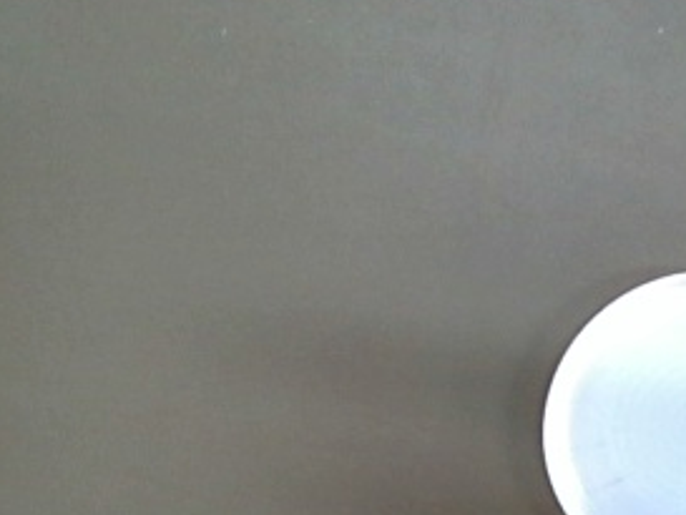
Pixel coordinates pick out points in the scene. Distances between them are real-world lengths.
Work out how far pixel (395,136) is from pixel (345,214).
Answer: 5.2 cm
Along the viewing direction, how far away is pixel (74,368)?
Answer: 60.8 cm
How far back from the lens is pixel (601,237)?
Answer: 53.9 cm
Estimate the distance from the camera to pixel (589,458).
Answer: 54.3 cm
In the actual world, pixel (589,458) is how far from pixel (601,237)?
Answer: 12.8 cm
How far does pixel (287,453) lie from the point of view of this shot?
Answer: 58.5 cm
What distance is there between pixel (74,368) and pixel (287,453)?
Answer: 13.6 cm
distance from camera to pixel (395,136)?
Answer: 55.9 cm
